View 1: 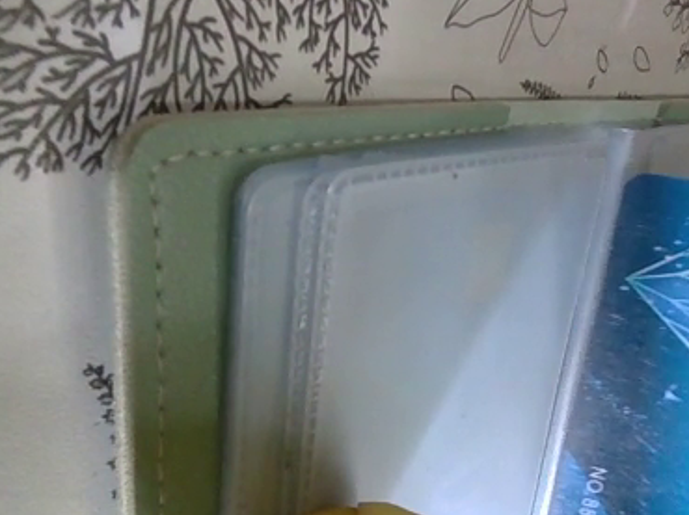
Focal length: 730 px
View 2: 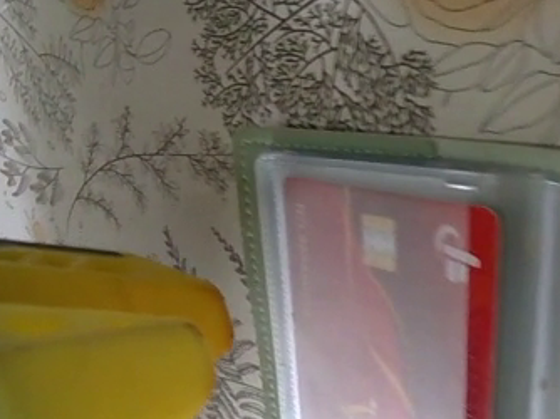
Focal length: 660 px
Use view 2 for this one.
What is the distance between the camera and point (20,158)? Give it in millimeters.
307 mm.
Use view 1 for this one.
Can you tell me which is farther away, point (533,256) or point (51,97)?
Point (533,256).
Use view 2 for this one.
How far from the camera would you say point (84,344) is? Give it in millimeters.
104 mm.
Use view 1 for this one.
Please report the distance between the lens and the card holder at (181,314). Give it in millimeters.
74 mm.
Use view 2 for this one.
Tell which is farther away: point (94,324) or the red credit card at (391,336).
The red credit card at (391,336).
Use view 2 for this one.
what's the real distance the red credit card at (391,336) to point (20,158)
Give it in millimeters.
229 mm.
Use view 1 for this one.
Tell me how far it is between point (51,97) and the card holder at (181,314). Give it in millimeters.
24 mm.
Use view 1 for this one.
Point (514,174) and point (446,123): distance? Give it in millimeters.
14 mm.
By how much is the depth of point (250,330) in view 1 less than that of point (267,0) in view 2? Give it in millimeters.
82 mm.
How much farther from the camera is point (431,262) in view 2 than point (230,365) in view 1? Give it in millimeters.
40 mm.
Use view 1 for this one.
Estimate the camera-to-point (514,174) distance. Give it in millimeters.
102 mm.
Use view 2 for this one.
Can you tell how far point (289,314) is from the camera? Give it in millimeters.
157 mm.
